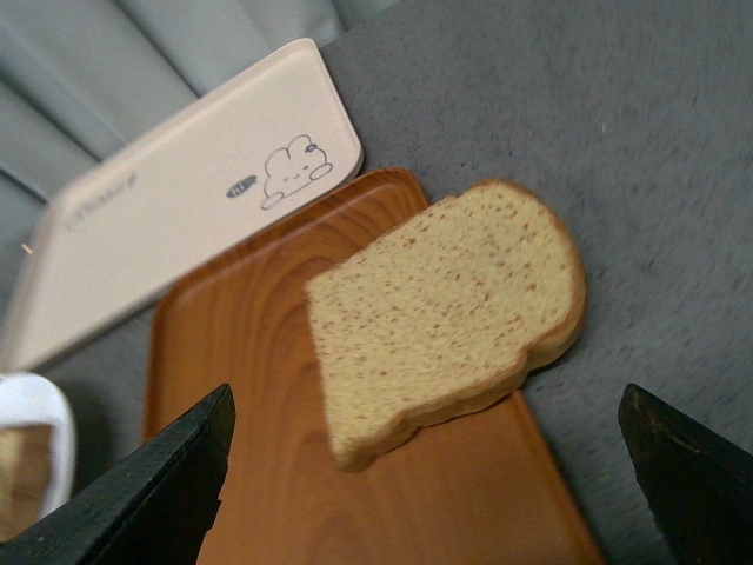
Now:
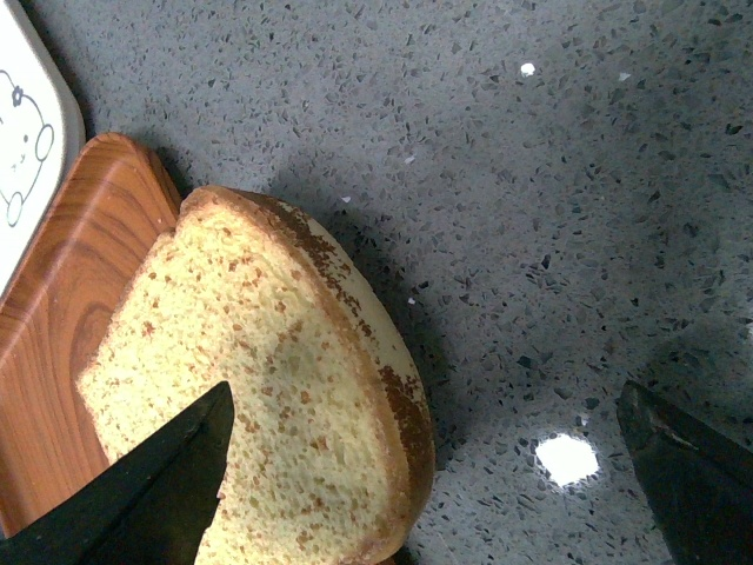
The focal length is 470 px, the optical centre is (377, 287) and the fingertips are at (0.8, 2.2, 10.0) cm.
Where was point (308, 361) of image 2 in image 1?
[535, 248]
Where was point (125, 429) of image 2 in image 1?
[347, 304]
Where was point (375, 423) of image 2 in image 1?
[572, 272]
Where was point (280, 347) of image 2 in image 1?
[518, 243]
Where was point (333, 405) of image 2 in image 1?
[546, 268]
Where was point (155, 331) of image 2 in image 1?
[417, 242]
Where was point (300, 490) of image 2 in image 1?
[507, 312]
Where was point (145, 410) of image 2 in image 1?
[379, 288]
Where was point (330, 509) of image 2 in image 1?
[525, 319]
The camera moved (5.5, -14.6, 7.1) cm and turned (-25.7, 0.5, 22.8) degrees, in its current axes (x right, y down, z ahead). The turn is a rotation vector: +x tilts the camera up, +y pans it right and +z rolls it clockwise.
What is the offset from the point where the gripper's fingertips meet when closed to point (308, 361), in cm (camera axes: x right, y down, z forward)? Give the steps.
Match in image 1: (535, 248)
Lens distortion: small
Corrected for the turn = (535, 248) rotated by (25.7, -0.5, -22.8) degrees = (480, -57)
Shift in y = -57 - 361 = -418 px
Pixels from centre = -57 - 287 = -344 px
Depth = (focal length · move down - pixels from centre · move ahead) / shift = (470 · (-14.6) - (-344) · 7.1) / (-418) = (-6862 - (-2442.4)) / (-418) = -4419.6 / (-418) = 10.6 cm
Right of the camera = (x - centre x) · depth / focal length = (308 - 377) · 10.6 / 470 = -1.6 cm
Down from the camera = (y - centre y) · depth / focal length = (361 - 287) · 10.6 / 470 = 1.7 cm
Offset = (right, down, depth) - fingertips = (-1.6, 1.7, 10.6) - (0.8, 2.2, 10.0) = (-2.4, -0.5, 0.6) cm
Between the fingers? maybe
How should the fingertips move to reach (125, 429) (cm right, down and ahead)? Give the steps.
Match in image 1: (347, 304)
Lens distortion: small
Corrected for the turn = (347, 304) rotated by (25.7, -0.5, -22.8) degrees = (306, 100)
Shift in y = 100 - 429 = -329 px
Pixels from centre = 100 - 287 = -187 px
Depth = (focal length · move down - pixels from centre · move ahead) / shift = (470 · (-14.6) - (-187) · 7.1) / (-329) = (-6862 - (-1327.7)) / (-329) = -5534.3 / (-329) = 16.8 cm
Right of the camera = (x - centre x) · depth / focal length = (125 - 377) · 16.8 / 470 = -9.0 cm
Down from the camera = (y - centre y) · depth / focal length = (429 - 287) · 16.8 / 470 = 5.1 cm
Offset = (right, down, depth) - fingertips = (-9.0, 5.1, 16.8) - (0.8, 2.2, 10.0) = (-9.8, 2.9, 6.8) cm
Between the fingers? no
